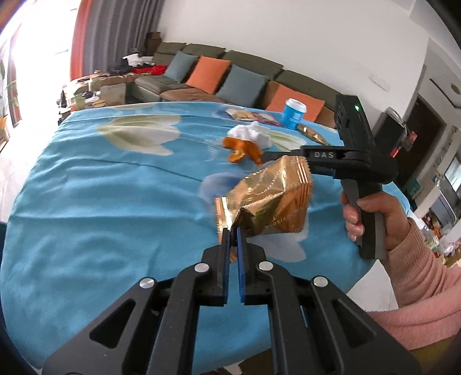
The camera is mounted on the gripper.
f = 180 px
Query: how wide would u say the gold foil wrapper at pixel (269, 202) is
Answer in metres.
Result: Roughly 0.051m.
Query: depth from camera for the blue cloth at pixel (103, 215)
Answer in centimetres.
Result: Roughly 13.8cm.
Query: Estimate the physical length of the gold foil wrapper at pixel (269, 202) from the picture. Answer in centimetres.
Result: Roughly 7.9cm.
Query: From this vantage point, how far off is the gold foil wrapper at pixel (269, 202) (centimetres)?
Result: Roughly 12.6cm.
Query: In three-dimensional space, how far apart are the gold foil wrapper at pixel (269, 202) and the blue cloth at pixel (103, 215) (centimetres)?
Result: Roughly 15.4cm.
